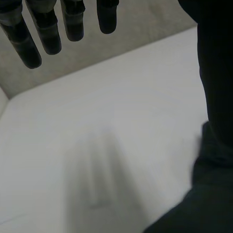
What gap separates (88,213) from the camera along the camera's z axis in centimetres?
26.8

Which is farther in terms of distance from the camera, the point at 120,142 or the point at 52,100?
the point at 52,100

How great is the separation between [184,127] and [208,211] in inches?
5.95

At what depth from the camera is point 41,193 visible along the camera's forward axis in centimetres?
32.3

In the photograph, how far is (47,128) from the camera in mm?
484

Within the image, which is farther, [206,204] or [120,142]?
[120,142]

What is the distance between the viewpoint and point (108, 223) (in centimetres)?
24.9

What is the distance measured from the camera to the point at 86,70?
2.404 ft

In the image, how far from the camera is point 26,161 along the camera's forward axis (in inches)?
15.95

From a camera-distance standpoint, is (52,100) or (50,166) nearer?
(50,166)

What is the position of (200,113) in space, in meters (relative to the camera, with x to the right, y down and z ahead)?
(0.143, -0.005, 0.358)

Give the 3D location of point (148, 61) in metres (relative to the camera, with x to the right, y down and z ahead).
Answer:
(0.097, -0.167, 0.631)

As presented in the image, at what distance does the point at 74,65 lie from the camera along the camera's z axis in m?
0.751

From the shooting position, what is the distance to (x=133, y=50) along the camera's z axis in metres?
0.764

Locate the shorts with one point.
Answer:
(221, 204)

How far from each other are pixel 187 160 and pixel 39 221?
0.217 meters

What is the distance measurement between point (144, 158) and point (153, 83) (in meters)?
0.240

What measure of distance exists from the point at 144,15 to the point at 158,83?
0.346m
